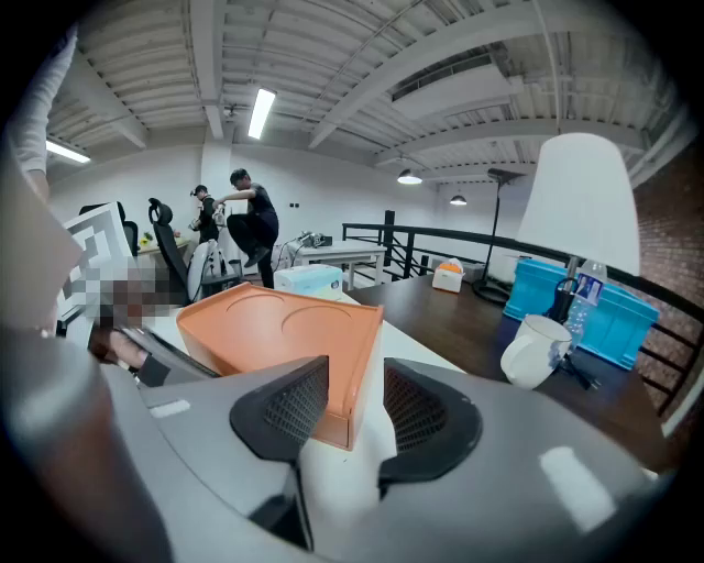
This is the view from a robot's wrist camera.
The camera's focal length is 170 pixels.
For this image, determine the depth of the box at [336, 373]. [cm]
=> 12 cm
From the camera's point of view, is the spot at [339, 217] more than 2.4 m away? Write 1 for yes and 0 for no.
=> 1
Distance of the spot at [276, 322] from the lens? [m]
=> 0.18 m
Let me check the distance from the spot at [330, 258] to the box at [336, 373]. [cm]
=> 115 cm
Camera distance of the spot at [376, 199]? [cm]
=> 417 cm
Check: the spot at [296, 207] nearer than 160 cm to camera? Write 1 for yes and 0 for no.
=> 0
